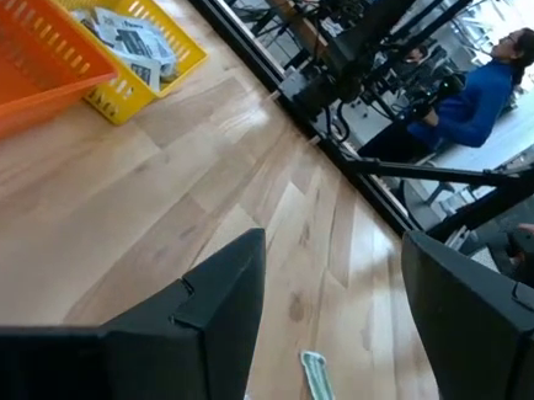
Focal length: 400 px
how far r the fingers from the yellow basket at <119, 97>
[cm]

28.3

